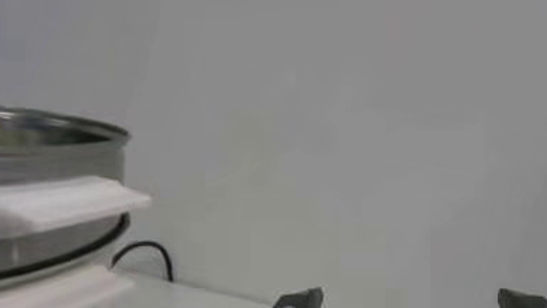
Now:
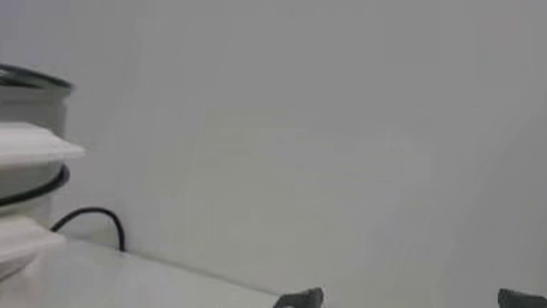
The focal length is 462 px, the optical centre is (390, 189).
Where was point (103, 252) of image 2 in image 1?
[152, 284]
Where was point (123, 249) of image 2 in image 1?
[170, 279]
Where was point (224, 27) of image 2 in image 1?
[258, 59]
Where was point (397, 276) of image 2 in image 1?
[442, 294]
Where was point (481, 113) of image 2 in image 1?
[519, 128]
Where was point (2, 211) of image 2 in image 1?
[76, 262]
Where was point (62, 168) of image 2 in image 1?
[121, 212]
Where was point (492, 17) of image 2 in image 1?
[525, 32]
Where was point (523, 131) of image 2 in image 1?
out of view
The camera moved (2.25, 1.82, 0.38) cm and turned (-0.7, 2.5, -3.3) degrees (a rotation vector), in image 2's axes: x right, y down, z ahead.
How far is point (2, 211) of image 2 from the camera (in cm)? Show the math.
In image 1: (76, 262)
Lens distortion: small
With the camera's turn undone = (76, 262) rotated by (0.7, -2.5, 3.3) degrees = (42, 239)
Shift in x = 42 − 2 = 40 px
Pixels from centre = 42 − 390 = -348 px
Depth = (focal length × move right − pixels from centre × move ahead) / shift = (462 × 2.25 − (-348) × 0.38) / 40 = (1039.5 − (-132.24)) / 40 = 1171.74 / 40 = 29.3 cm
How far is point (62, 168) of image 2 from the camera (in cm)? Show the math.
In image 1: (121, 212)
Lens distortion: small
With the camera's turn undone = (121, 212) rotated by (0.7, -2.5, 3.3) degrees = (93, 190)
Shift in x = 93 − 62 = 31 px
Pixels from centre = 93 − 390 = -297 px
Depth = (focal length × move right − pixels from centre × move ahead) / shift = (462 × 2.25 − (-297) × 0.38) / 31 = (1039.5 − (-112.86)) / 31 = 1152.36 / 31 = 37.2 cm
